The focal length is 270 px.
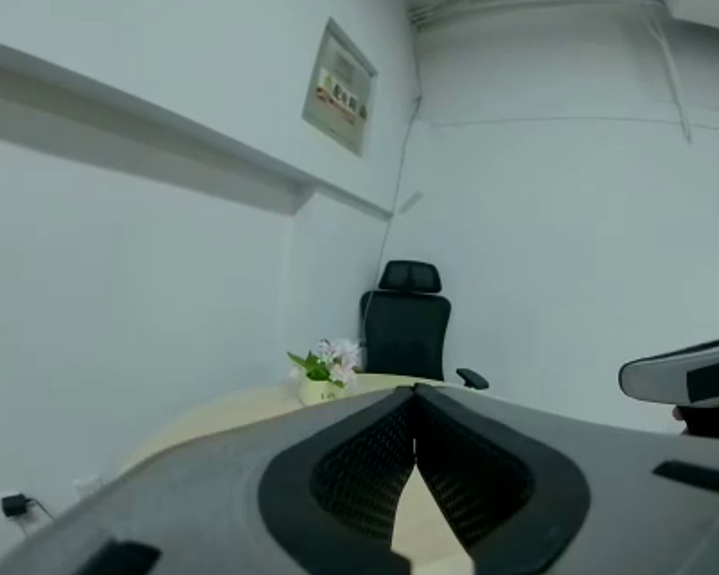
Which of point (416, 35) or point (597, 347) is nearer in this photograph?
point (597, 347)

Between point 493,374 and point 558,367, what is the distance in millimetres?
368

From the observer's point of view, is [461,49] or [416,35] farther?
[416,35]

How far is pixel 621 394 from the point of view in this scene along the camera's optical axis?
3.427 ft

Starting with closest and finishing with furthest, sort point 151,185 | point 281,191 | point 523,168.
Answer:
point 151,185
point 281,191
point 523,168

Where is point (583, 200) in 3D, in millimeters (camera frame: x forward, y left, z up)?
(1123, -1206, 452)

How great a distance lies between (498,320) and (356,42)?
1.710 m

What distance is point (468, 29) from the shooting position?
54.27 inches

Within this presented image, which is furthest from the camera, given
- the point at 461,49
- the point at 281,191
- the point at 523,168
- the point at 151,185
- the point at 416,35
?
the point at 416,35

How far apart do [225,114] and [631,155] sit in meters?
1.929

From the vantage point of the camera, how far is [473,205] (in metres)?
1.462

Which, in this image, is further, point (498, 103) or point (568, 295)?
point (498, 103)

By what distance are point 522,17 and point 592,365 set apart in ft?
7.847

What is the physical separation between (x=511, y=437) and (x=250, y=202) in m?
1.109

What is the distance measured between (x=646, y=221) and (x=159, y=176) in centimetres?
212.9

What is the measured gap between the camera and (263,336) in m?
1.152

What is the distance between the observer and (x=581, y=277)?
1.158 meters

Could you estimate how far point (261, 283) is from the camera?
1110mm

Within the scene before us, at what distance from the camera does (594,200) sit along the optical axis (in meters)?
1.091

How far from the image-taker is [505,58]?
1.266m

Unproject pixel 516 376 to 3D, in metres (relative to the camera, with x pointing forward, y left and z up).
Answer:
(1.367, -0.871, -0.530)

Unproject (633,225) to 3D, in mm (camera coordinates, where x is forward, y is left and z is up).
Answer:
(979, -1435, 289)

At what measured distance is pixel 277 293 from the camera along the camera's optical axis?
3.901 feet
